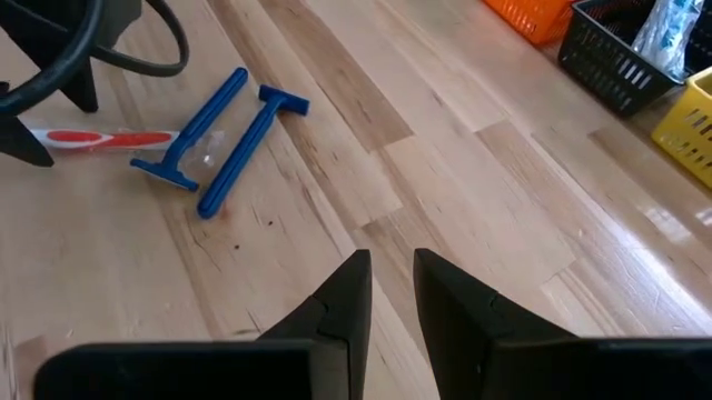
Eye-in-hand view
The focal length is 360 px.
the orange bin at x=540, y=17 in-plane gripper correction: right 15.4 cm and up 9.9 cm
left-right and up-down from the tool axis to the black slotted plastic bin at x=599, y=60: right 19.2 cm and up 6.0 cm
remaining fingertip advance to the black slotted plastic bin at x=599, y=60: 23.4 cm
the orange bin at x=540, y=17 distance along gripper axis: 27.8 cm
